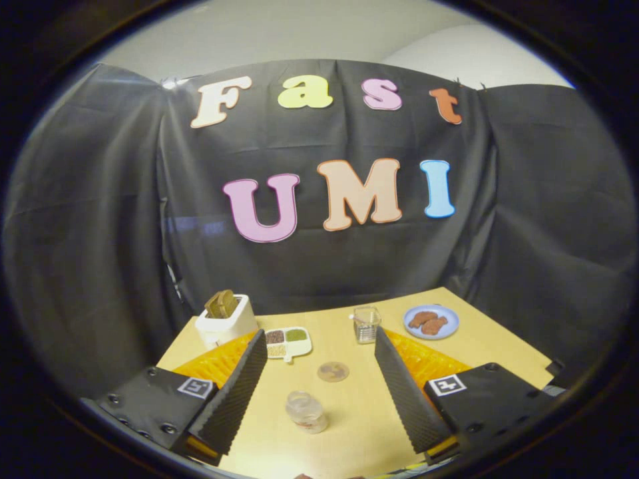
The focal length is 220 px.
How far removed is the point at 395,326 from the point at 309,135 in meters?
0.867

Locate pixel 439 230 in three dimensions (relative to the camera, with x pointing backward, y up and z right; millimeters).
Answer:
(-908, 53, 558)

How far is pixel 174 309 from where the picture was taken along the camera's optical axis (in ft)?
2.576

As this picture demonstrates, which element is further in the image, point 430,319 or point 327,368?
point 430,319

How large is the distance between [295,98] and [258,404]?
3.858ft

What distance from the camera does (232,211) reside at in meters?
0.820

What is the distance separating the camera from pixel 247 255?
0.862 meters

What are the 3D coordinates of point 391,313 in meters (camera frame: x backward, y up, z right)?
(-0.729, -0.309, 0.265)

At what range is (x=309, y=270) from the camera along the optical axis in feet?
2.944

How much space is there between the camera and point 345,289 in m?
0.926

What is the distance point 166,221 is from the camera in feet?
2.553

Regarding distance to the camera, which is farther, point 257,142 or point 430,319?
point 257,142

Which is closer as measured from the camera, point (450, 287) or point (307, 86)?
point (307, 86)

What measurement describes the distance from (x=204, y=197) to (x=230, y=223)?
0.555 ft

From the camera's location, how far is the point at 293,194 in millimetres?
821

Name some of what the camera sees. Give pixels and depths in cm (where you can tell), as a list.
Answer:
- plate [432,320]: 60.8 cm
- white holder [225,324]: 48.2 cm
- small clear bottle [307,410]
- coaster [333,370]: 47.0 cm
- wall [94,233]
- worktop [361,418]

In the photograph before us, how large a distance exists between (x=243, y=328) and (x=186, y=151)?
2.735 feet

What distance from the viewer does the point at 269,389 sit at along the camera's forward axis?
1.339 ft
